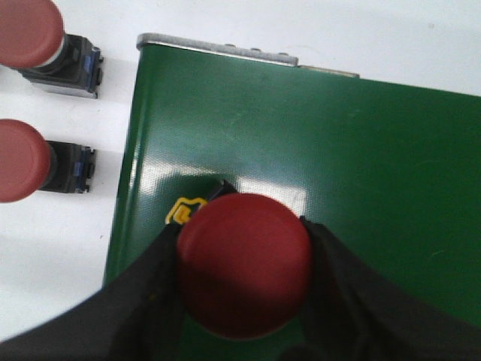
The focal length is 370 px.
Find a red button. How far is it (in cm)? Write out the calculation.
Position in the image: (244, 257)
Edges: (244, 193), (244, 338)
Span in pixels = 338 − 193 = 145 px
Real span ≈ 4.1 cm
Depth = focal length × real span ÷ span in pixels = 370 × 4.1 ÷ 145 = 10.5 cm
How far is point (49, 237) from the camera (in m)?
0.235
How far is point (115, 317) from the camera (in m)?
0.067
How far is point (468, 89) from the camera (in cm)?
26.7
